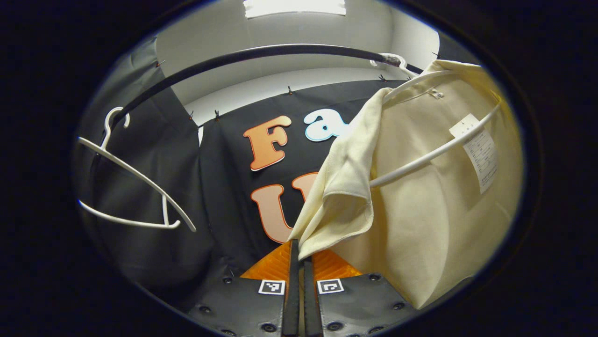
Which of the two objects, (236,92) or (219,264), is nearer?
(219,264)

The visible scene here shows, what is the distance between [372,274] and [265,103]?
1.09 m

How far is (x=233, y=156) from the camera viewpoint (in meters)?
0.78

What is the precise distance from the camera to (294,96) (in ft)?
2.97

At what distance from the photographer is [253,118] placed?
35.09 inches

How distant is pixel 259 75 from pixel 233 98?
0.52 meters

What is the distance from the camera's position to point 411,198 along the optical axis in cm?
12.3

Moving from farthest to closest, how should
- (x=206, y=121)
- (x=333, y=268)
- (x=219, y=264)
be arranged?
(x=206, y=121)
(x=219, y=264)
(x=333, y=268)

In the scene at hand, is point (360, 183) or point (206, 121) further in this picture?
point (206, 121)

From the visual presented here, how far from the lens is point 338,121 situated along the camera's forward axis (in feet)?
2.50

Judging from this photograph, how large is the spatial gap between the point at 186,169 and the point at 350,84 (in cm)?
119.5

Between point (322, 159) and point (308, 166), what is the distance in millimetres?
75

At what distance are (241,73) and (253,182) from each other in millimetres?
1552

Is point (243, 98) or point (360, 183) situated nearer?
point (360, 183)

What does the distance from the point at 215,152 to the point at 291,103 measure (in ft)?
1.97

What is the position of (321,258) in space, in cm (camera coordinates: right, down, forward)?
(1.7, 7.9, 9.9)

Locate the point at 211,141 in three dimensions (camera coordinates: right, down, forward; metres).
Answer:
(-0.579, -0.215, 0.853)

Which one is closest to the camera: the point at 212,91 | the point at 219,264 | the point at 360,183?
the point at 360,183

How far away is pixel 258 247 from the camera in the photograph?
1.889 feet

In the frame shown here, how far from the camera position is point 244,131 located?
850 mm

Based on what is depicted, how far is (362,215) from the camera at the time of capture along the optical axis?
0.11 m

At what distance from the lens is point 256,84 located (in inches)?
53.70

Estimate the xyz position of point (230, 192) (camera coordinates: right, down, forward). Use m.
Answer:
(-0.356, 0.127, 0.704)
